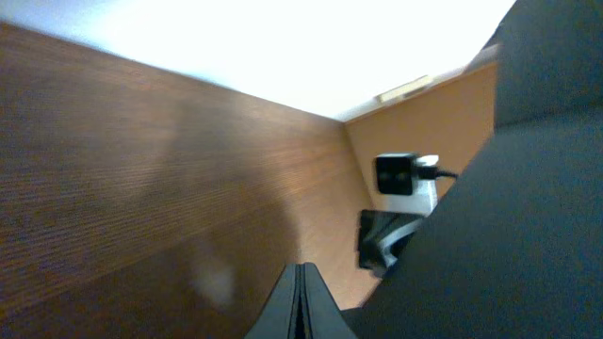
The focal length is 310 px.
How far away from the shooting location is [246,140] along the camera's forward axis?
0.358 m

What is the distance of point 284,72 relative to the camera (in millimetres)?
399

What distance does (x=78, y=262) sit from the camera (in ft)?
0.515

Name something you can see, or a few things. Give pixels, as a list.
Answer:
- dark lid (509, 217)

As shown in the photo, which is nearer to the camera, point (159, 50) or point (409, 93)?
point (159, 50)

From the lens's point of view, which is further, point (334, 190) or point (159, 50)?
point (334, 190)

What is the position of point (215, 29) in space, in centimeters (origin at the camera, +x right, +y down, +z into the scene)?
(-7.2, -11.6, 25.2)

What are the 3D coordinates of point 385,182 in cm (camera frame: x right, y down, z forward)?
(8.8, 1.3, 32.3)

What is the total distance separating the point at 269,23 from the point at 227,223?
0.603ft

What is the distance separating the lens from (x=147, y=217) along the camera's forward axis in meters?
0.203

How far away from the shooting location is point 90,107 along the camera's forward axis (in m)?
0.193

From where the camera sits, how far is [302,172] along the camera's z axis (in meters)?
0.488

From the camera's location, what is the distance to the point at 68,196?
0.163m

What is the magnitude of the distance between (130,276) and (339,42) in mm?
323

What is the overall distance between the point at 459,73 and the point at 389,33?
522mm

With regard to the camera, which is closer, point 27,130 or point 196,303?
point 27,130

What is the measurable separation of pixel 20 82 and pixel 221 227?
0.164m

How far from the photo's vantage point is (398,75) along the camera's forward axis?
0.629m
